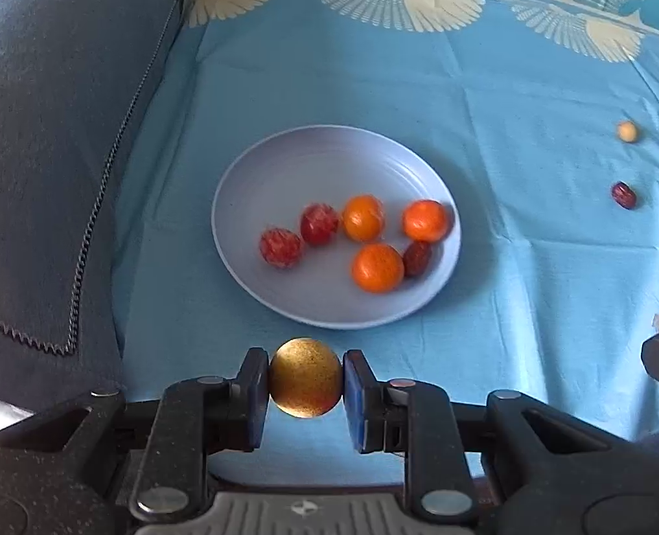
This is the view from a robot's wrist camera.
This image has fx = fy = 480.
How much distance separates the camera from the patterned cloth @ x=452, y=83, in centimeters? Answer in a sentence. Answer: Seen from the camera, the patterned cloth @ x=452, y=83 lies at a depth of 52.2 centimeters.
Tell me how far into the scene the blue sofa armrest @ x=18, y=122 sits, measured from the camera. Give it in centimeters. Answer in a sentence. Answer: The blue sofa armrest @ x=18, y=122 lies at roughly 26.2 centimeters from the camera.
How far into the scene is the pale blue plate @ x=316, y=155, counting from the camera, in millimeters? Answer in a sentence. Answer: In this image, the depth of the pale blue plate @ x=316, y=155 is roughly 427 millimeters.
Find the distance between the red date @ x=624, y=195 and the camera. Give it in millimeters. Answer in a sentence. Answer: Along the camera's viewing axis, the red date @ x=624, y=195 is 435 millimeters out.
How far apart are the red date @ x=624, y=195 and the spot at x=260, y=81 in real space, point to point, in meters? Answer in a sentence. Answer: Going straight from the red date @ x=624, y=195 to the spot at x=260, y=81 covers 0.408 meters.
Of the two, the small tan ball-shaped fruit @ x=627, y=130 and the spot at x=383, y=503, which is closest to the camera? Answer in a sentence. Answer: Between the small tan ball-shaped fruit @ x=627, y=130 and the spot at x=383, y=503, the one closer to the camera is the spot at x=383, y=503.
